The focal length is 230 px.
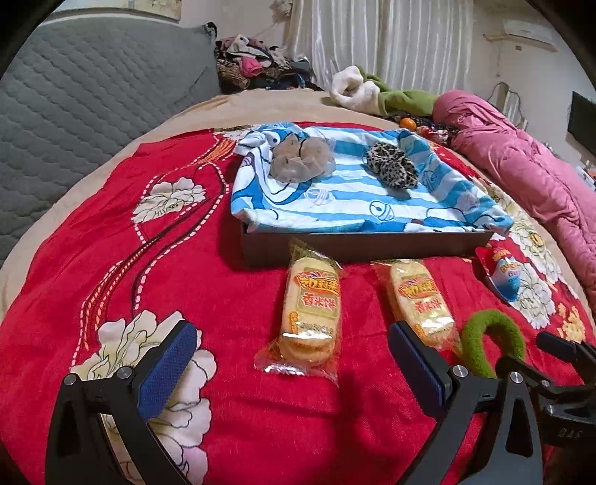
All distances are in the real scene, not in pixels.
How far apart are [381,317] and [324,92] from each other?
5.051 ft

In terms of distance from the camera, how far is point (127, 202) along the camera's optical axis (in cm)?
22.8

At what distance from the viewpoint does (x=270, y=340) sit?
0.479 feet

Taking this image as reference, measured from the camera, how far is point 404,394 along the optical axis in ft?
0.38

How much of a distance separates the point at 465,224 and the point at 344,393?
0.902 ft

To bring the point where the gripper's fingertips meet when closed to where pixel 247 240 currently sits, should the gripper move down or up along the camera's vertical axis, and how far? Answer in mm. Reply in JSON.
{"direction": "up", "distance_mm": 47}

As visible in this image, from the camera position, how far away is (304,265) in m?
0.17

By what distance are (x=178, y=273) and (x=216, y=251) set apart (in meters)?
0.04

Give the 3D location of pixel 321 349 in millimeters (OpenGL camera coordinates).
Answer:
(16, -57, -130)

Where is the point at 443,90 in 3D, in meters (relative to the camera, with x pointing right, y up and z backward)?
(1.824, 2.027, -1.822)

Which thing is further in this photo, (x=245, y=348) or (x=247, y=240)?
(x=247, y=240)

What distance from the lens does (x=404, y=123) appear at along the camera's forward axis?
72.5cm

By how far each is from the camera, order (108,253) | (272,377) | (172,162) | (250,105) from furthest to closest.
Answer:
1. (250,105)
2. (172,162)
3. (108,253)
4. (272,377)

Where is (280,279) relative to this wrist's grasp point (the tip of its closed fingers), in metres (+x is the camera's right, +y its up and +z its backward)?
(-0.011, 0.016, -0.057)

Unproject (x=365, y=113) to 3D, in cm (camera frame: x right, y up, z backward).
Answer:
(31.0, 61.5, -83.2)

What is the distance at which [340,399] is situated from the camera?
120 millimetres

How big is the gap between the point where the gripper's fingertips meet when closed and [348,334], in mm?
50

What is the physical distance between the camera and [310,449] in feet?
0.31

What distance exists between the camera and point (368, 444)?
0.10 m

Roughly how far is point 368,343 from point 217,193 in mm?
243

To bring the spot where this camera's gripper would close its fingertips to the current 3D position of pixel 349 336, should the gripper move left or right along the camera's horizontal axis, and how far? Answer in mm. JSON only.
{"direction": "right", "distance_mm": 39}

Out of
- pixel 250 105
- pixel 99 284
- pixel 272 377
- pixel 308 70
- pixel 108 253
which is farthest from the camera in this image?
pixel 308 70

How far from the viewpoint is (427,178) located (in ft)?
1.06

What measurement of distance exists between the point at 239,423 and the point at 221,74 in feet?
6.02

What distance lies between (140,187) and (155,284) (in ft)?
0.54

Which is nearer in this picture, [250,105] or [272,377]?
[272,377]
